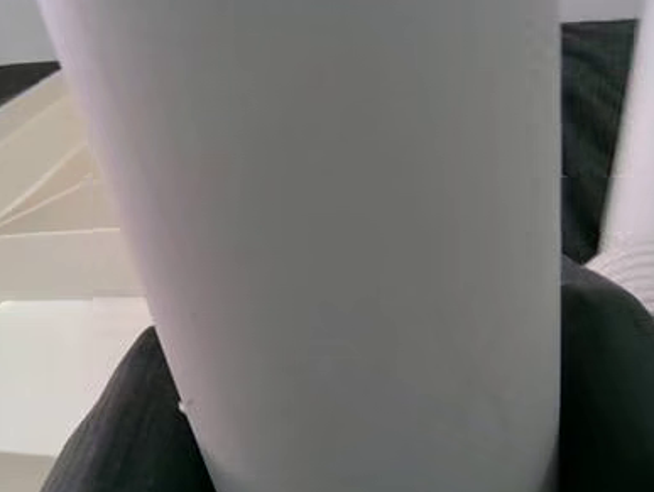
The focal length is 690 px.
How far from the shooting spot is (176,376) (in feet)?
0.20

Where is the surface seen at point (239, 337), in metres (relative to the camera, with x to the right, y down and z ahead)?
(-0.007, 0.007, 0.055)

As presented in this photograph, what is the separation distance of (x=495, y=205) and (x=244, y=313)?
21 mm

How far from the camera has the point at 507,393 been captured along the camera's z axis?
0.06m

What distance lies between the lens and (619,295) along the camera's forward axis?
67 mm

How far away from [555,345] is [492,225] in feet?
0.05

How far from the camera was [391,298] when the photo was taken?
0.172 feet

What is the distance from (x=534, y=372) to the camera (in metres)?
0.06

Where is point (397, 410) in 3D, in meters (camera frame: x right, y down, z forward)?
(0.006, 0.013, 0.055)

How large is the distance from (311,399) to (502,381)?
0.62 inches

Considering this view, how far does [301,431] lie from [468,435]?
0.01 m

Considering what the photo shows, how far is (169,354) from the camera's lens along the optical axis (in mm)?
60

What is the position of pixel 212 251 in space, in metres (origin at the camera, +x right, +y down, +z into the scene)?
(-0.009, 0.000, 0.053)

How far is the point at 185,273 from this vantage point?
0.05m

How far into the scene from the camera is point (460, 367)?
0.05 meters

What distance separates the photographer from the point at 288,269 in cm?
5.3
